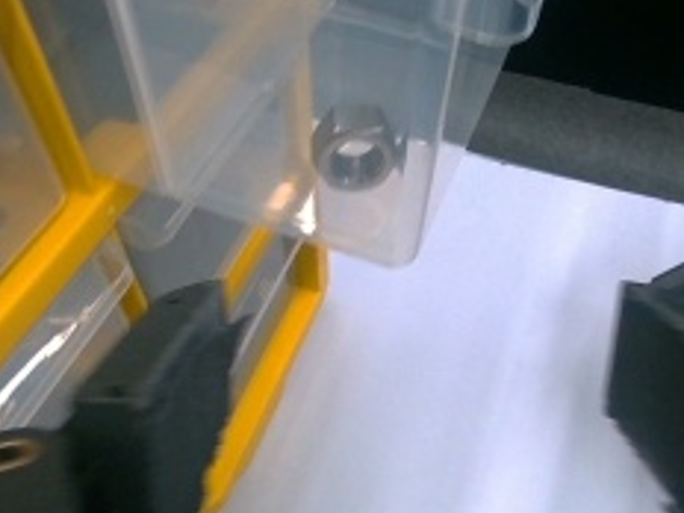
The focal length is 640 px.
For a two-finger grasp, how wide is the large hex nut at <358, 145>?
I'd put it at 2.0 centimeters.
